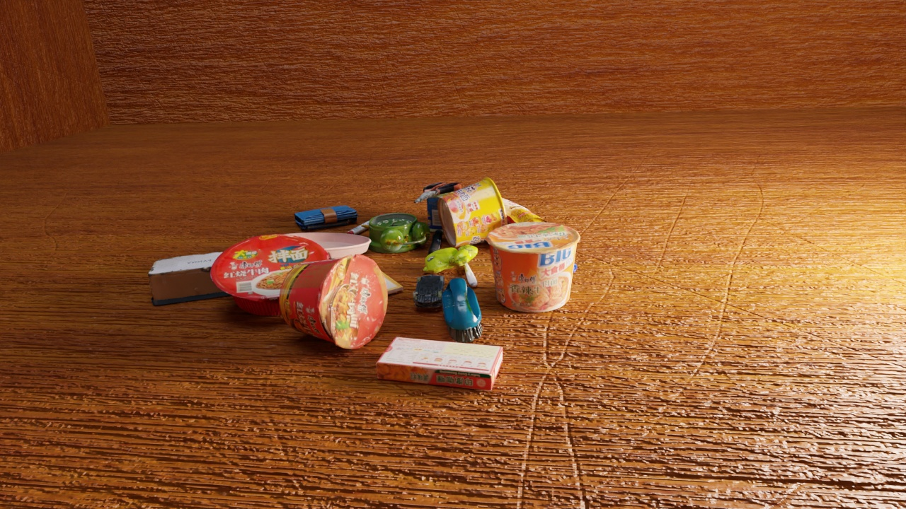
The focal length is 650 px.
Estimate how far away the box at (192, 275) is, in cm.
116.6
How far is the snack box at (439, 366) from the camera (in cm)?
86.9
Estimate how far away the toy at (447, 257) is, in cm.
121.9
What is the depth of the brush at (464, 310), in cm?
98.6
